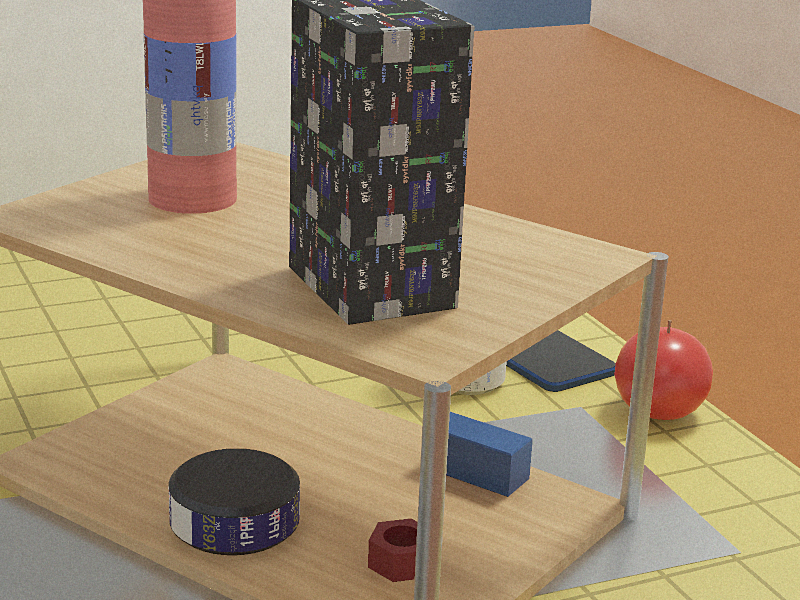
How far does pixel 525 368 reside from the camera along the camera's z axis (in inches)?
48.13

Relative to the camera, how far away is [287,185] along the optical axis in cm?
105.4

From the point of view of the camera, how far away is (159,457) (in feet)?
3.470

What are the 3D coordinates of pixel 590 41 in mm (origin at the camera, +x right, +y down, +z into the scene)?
(764, -1037, 5974)

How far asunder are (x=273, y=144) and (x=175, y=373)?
1.615 feet

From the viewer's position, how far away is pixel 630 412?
995 mm

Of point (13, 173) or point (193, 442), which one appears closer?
point (193, 442)

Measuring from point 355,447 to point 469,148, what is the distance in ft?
11.631

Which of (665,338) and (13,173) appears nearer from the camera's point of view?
(665,338)

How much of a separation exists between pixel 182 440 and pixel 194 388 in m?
0.085

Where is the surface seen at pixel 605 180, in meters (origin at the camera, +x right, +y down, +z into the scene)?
(0.598, -0.348, 4.334)

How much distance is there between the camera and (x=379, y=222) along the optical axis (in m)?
0.817

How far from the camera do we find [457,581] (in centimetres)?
92.8

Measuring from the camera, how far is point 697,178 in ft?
14.385

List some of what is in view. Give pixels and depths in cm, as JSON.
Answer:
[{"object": "nut", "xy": [394, 549], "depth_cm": 92.2}, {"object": "box", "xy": [378, 154], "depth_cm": 80.1}]

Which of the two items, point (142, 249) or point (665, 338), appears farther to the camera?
point (665, 338)

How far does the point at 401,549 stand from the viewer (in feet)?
3.025

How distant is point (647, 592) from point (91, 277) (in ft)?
1.312
